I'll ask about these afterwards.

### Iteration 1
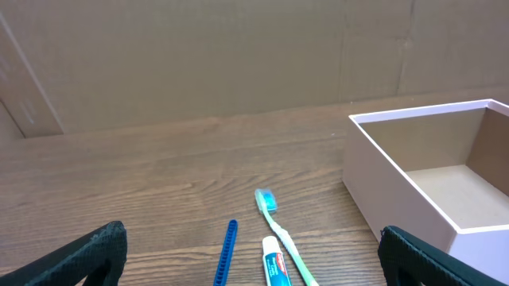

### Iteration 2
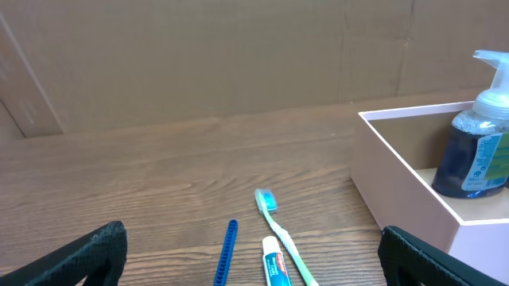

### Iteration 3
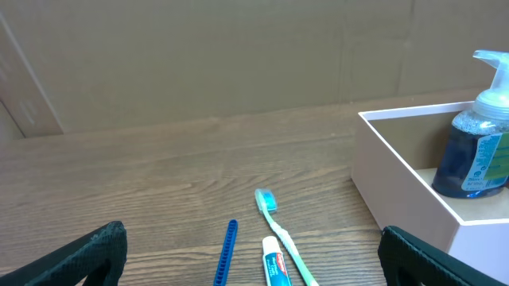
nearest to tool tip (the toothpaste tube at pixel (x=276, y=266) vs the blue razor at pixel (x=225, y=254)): the toothpaste tube
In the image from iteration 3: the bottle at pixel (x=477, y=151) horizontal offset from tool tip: right by 0.246 metres
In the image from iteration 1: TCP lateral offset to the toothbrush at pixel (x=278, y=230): right by 0.026 metres
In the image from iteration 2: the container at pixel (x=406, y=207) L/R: right
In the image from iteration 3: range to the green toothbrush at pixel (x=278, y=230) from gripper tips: 0.208 metres
